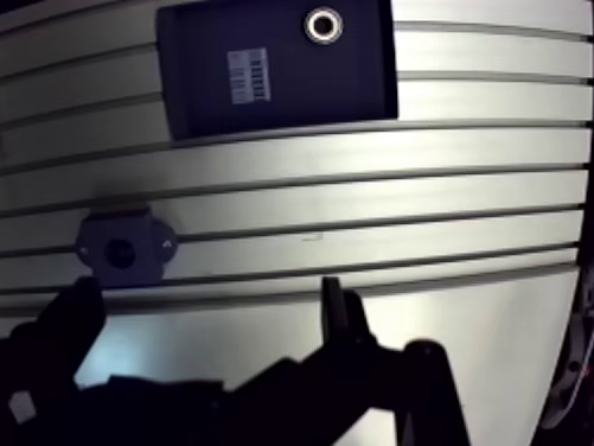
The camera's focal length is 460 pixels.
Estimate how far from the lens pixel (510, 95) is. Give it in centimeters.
42.8
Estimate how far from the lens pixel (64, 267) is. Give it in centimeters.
47.6
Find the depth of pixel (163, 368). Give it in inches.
20.2
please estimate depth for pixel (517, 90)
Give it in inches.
16.8
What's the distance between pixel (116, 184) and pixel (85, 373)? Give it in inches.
10.1
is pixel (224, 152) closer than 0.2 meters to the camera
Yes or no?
no
